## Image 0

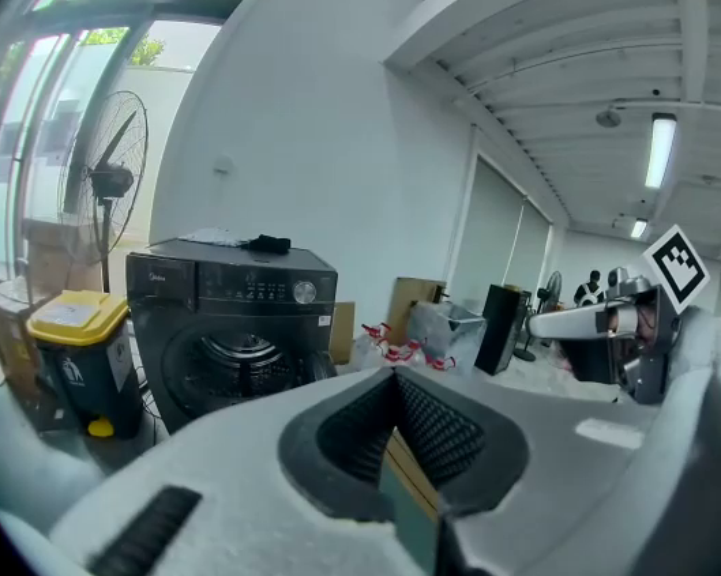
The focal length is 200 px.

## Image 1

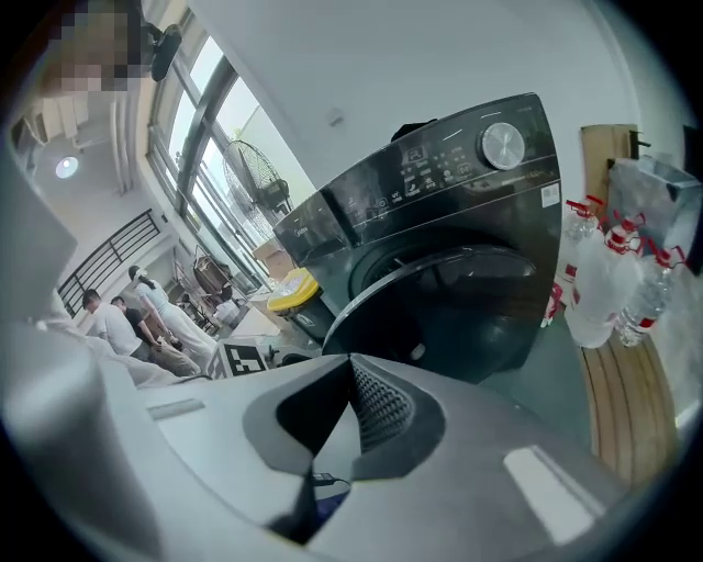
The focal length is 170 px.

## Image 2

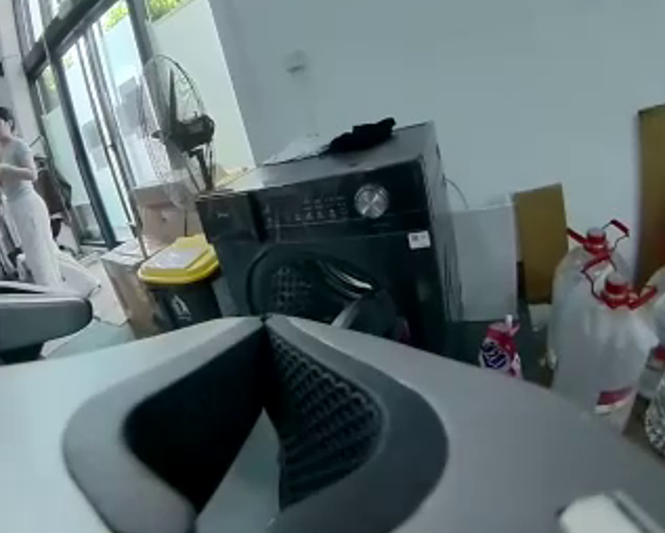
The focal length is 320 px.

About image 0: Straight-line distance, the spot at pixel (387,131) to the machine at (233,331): 1.61 m.
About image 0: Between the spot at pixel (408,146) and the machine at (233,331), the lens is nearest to the machine at (233,331).
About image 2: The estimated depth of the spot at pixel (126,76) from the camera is 1.99 m.
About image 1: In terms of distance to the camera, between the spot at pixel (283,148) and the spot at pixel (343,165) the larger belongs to the spot at pixel (283,148).
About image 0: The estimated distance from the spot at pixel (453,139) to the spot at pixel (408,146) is 0.61 m.
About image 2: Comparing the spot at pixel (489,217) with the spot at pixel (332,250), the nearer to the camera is the spot at pixel (332,250).
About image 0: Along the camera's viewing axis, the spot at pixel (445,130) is 1.49 m out.
